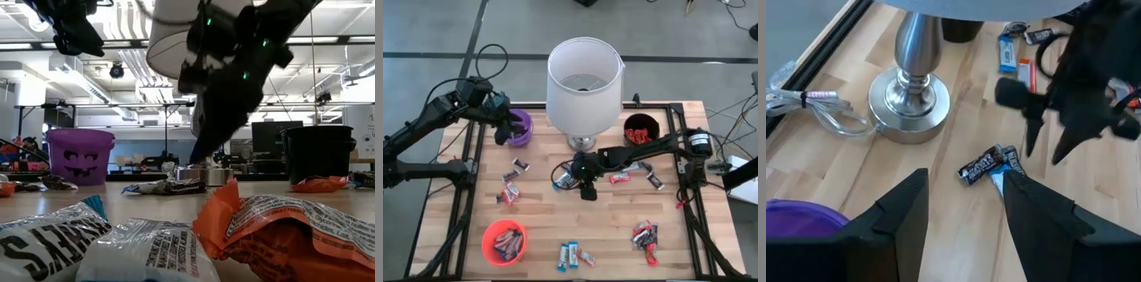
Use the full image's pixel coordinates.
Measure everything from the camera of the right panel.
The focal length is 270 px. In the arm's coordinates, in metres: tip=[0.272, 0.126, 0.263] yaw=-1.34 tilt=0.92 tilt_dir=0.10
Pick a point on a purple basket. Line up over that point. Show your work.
Purple basket: at (776, 219)
Going straight down, the gripper lands at: (913, 263)
Offset right in the image ≈ -0.134 m
Offset up in the image ≈ 0.021 m
Image right, in the arm's axes = (cos(yaw), sin(yaw)) = (cos(-1.34), sin(-1.34)) = (0.229, -0.973)
Image up, in the arm's axes = (-sin(yaw), cos(yaw)) = (0.973, 0.229)
Move = offset right × image right + offset up × image up = -0.134 × (0.229, -0.973) + 0.021 × (0.973, 0.229) = (-0.010, 0.135) m
Target = tip + move = (0.272, 0.126) + (-0.010, 0.135) = (0.262, 0.261) m
Length of the move = √((-0.010)² + 0.135²) = 0.135 m
Lined up to begin with (within 0.02 m)? 0.135 ≥ 0.02, so no
